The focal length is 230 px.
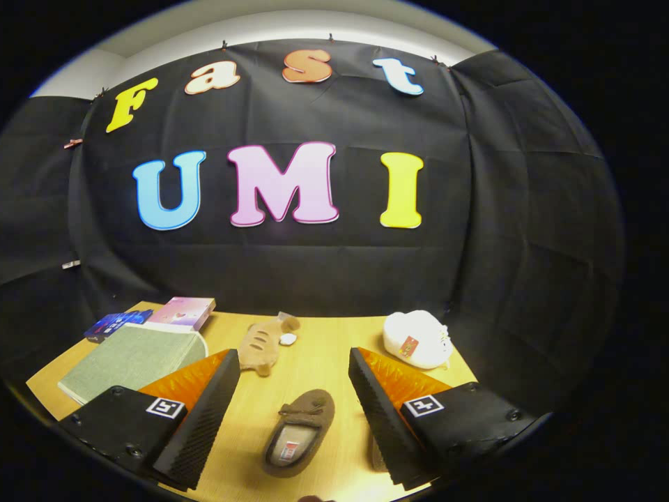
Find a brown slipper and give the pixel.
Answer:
(300, 432)

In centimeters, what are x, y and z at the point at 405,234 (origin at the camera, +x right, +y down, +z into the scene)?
(26.7, -7.0, 82.3)

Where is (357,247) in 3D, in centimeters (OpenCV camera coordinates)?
(8.3, -1.6, 80.5)

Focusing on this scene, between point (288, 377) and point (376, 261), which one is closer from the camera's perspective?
point (288, 377)

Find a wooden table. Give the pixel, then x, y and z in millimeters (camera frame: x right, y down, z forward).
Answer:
[327,348], at (-10, 293, 549)

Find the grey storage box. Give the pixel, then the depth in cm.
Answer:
(132, 359), 22.0 cm

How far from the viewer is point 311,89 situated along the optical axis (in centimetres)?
65.4

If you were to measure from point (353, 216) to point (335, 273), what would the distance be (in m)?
0.24

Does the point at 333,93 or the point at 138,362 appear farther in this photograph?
the point at 333,93

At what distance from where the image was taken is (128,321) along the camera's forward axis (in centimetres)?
45.3

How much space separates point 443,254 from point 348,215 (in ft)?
1.44

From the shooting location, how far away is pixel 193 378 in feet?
0.27

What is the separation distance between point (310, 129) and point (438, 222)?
615mm

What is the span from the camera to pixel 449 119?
74.9cm

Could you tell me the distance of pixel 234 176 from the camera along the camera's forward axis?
69.0 centimetres

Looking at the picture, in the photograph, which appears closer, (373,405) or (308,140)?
(373,405)

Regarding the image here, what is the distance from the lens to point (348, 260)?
0.81 metres

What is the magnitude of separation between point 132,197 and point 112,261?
0.38m

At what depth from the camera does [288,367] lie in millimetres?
469

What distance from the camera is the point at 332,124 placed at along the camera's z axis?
699 millimetres
